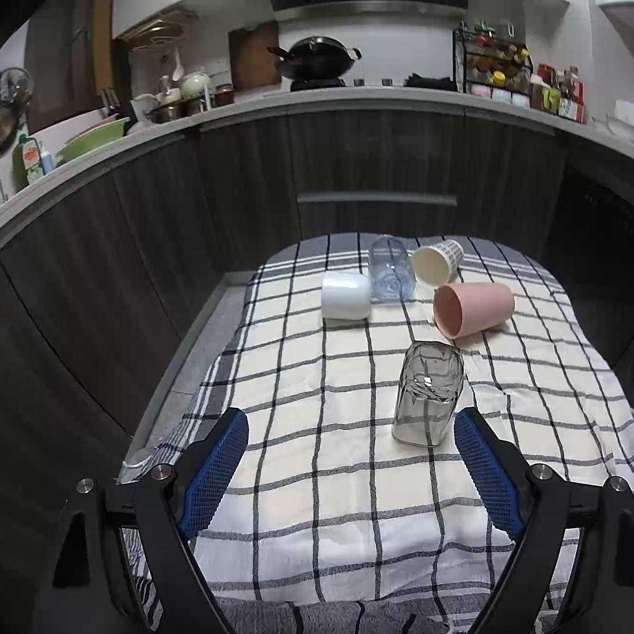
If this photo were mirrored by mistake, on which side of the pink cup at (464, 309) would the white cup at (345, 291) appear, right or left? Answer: right
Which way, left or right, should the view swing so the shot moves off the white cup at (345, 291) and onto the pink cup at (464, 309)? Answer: right
